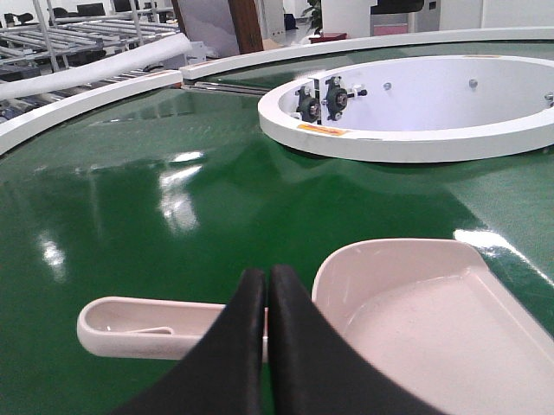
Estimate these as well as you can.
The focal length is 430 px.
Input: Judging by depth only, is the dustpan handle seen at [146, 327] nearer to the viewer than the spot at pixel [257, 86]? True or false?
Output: true
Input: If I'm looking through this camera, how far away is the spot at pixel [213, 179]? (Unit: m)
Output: around 0.602 m
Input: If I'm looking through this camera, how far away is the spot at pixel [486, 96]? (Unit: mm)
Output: around 985 mm
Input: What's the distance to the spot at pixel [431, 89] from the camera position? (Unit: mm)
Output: around 1053 mm
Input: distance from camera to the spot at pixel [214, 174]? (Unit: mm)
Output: around 618 mm
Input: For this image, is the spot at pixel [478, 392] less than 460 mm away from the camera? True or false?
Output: true
